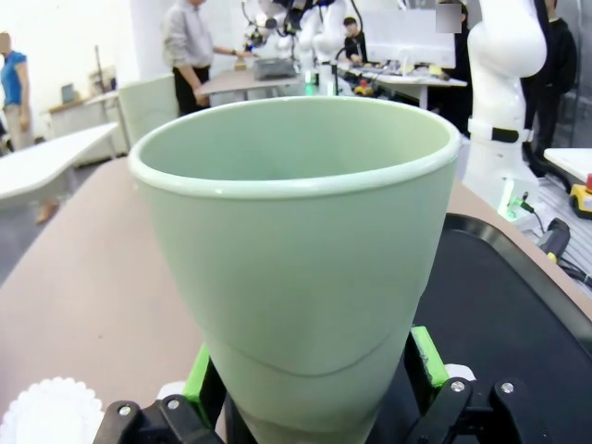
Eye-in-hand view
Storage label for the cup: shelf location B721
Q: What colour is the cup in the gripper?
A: Pale green
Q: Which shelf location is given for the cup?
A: B721
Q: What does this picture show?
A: A gripper with dark fingers is holding a cup over a table with a tray on it, while people and white robot arms are visible in the background.
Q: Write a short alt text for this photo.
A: A robot gripper holds a cup above a table in a busy robotics workspace.
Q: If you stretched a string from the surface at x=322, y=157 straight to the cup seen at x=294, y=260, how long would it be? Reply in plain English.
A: Close to 3.1in.
